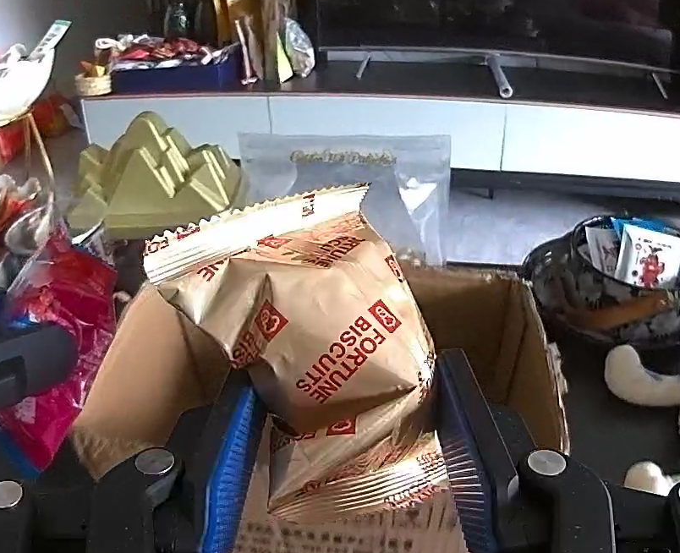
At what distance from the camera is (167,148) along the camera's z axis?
19.23 inches

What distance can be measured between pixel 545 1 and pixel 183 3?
1.207 metres

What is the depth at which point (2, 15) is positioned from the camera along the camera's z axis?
6.746ft

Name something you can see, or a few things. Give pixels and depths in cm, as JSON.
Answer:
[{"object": "crinkly gold biscuit bag", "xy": [326, 318], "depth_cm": 10.3}]

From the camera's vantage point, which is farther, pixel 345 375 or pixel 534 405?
pixel 534 405

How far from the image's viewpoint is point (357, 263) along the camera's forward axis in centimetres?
10.9

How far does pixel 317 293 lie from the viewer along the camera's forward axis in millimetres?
104

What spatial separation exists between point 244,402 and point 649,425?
40.5 centimetres

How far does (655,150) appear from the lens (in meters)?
1.234

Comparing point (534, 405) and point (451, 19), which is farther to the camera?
point (451, 19)

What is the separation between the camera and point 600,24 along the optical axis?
1.318 m

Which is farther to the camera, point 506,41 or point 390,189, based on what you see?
point 506,41

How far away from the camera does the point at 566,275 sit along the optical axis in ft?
1.622

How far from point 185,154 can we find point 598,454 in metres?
0.472

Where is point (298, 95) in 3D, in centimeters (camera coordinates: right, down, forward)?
(-11.4, -48.1, 133.5)

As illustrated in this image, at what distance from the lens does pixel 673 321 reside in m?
0.425

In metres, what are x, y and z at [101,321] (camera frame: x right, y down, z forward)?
(-0.077, 0.016, 0.157)

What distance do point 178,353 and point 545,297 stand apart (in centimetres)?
35.9
